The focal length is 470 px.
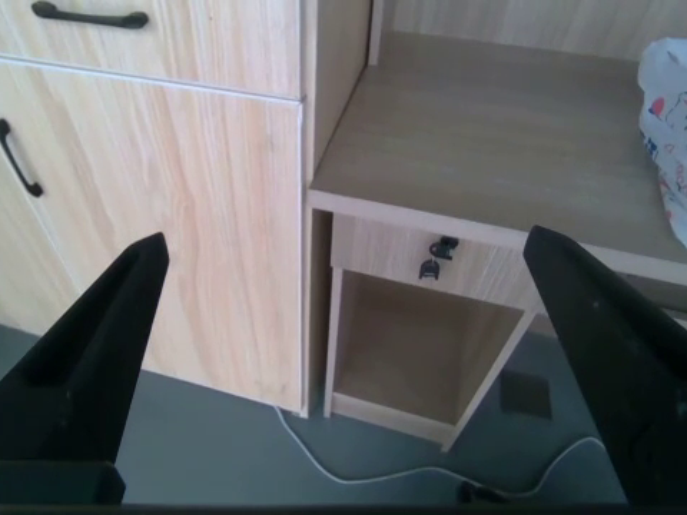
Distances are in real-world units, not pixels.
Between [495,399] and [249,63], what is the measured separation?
97.6 centimetres

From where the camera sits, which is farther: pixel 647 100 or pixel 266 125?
pixel 647 100

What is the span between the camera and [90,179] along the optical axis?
0.613 meters

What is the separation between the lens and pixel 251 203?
0.584m

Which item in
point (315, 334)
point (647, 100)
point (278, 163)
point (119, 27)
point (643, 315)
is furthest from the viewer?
point (315, 334)

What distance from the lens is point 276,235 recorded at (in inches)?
24.30

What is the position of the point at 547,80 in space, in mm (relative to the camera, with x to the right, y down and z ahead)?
(312, -271, 748)

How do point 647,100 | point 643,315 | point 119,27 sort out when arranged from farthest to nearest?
point 647,100, point 119,27, point 643,315

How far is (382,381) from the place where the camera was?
1029mm

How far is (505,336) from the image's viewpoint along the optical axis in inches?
28.99

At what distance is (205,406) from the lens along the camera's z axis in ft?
3.533

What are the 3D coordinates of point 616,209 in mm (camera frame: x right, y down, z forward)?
(314, -55, 566)

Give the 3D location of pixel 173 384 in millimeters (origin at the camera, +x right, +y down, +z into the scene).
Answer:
(-416, 313, 1105)

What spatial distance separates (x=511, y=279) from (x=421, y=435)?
23.03 inches

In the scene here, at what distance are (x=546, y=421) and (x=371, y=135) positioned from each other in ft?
2.767

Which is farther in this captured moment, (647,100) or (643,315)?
(647,100)

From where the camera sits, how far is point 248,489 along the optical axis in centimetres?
97.1

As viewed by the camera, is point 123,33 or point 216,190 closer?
point 123,33

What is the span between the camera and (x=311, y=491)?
0.983m

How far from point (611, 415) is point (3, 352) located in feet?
4.693

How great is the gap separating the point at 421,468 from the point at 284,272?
2.066 ft

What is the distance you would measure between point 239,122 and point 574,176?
0.412 m

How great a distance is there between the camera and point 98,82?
497 millimetres
